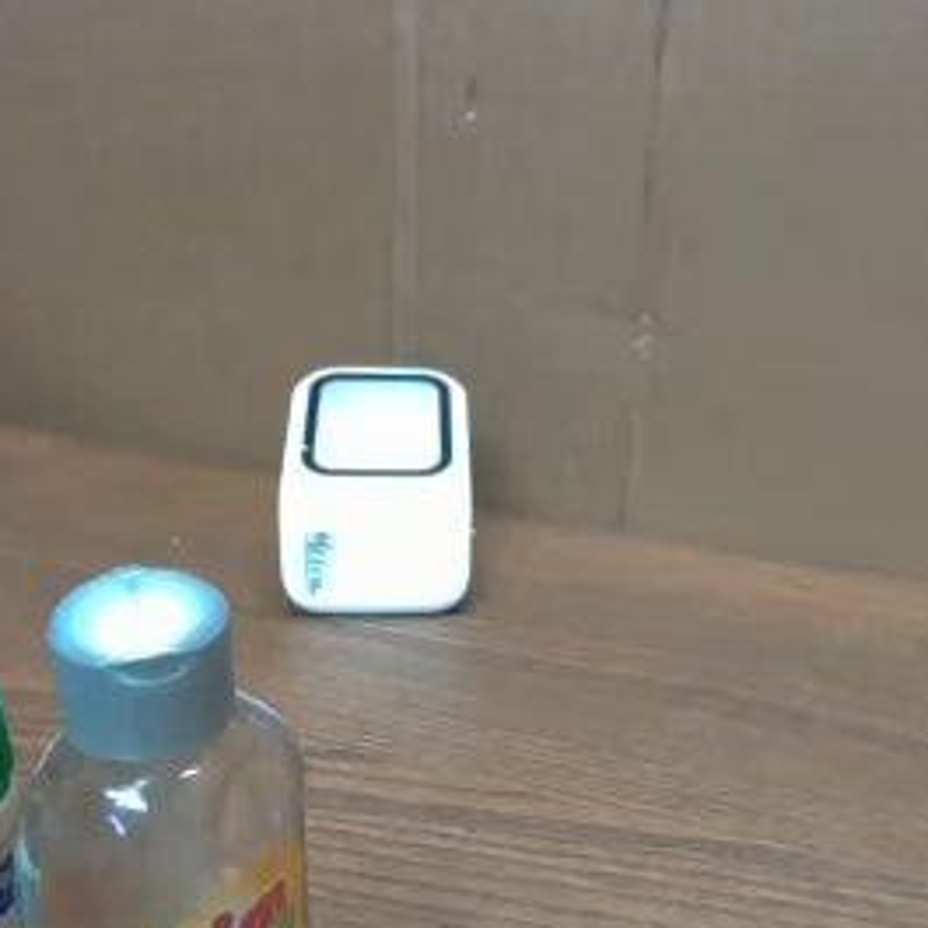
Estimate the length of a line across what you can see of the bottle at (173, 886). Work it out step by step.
Real size ~ 5.3 cm
Edge pixels: (23, 898), (302, 877)
Apparent size = sqrt((302 - 23)**2 + (898 - 877)**2) = 280 px
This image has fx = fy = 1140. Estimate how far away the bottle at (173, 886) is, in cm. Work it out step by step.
Distance = focal length * real size / apparent size = 1140 * 5.3 / 280 = 21.6 cm
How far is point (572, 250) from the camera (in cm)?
60.5
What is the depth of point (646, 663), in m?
0.520
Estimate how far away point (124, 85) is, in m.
0.658
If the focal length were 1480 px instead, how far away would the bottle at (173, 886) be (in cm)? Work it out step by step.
Distance = focal length * real size / apparent size = 1480 * 5.3 / 280 = 28.0 cm
